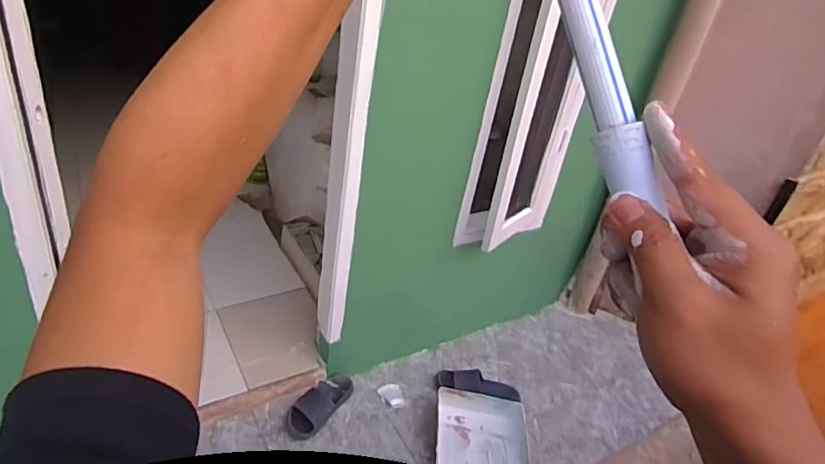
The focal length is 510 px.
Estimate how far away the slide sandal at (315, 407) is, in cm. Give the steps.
Edge pixels: (289, 434), (347, 376)
Real size ≈ 26.6 cm
Size in the image = √((347 − 289)² + (434 − 376)²) = 82 px
Depth = focal length × real size / size in the image = 510 × 26.6 / 82 = 165.4 cm
